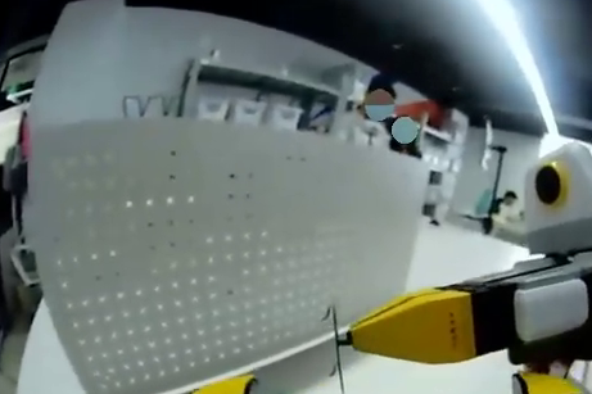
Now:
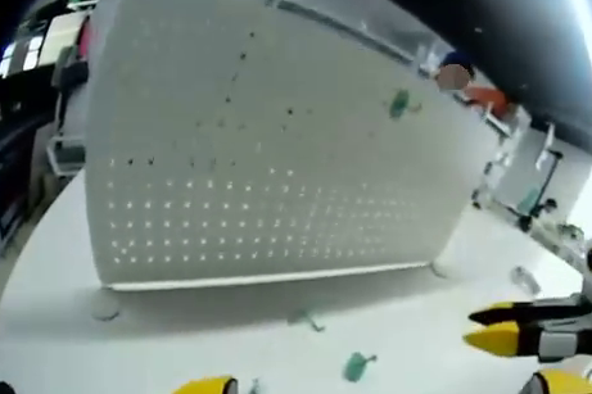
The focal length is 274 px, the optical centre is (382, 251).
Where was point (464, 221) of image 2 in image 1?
[420, 244]
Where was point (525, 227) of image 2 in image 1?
[487, 228]
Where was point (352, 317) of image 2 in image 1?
[328, 389]
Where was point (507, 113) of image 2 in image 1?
[444, 120]
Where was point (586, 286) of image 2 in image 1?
moved
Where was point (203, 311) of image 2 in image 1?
out of view
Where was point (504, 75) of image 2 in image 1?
[432, 82]
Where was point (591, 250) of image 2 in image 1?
moved
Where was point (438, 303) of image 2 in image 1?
hidden
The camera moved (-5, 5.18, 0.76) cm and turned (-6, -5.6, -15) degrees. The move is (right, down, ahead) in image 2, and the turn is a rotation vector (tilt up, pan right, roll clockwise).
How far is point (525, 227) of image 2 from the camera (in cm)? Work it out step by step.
Same point in image 1: (487, 228)
Lens distortion: too large to triangulate
Depth ≈ 228.5 cm
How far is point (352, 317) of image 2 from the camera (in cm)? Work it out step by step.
Same point in image 1: (328, 389)
Lens distortion: too large to triangulate
Depth ≈ 41.4 cm
